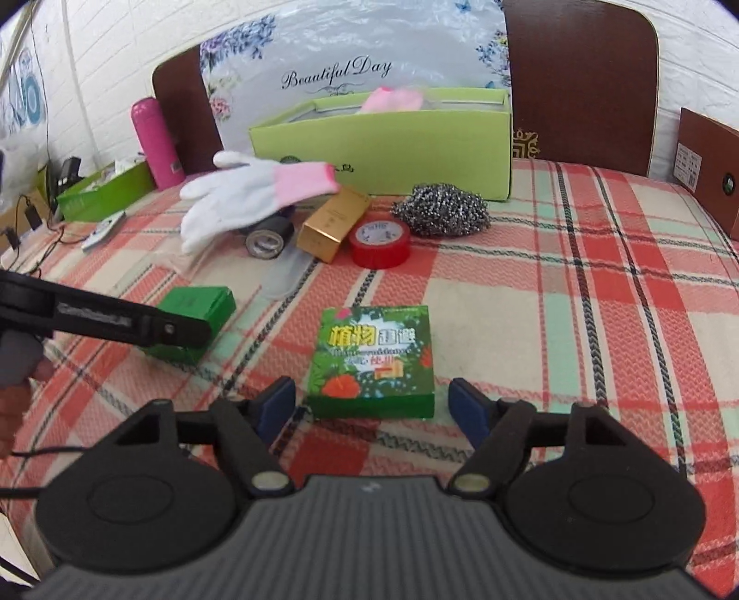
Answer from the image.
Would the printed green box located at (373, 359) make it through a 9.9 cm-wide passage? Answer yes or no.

Yes

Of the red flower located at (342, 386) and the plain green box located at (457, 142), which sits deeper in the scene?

Between the red flower located at (342, 386) and the plain green box located at (457, 142), the more distant from the lens is the plain green box.

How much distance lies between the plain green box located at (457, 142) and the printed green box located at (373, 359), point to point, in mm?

distance from the plain green box located at (457, 142) to the printed green box located at (373, 359) is roughly 217 mm

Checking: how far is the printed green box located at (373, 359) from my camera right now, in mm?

In camera coordinates, the printed green box located at (373, 359) has a depth of 167 mm.

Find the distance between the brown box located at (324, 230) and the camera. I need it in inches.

The camera sees the brown box located at (324, 230) at a depth of 10 in.

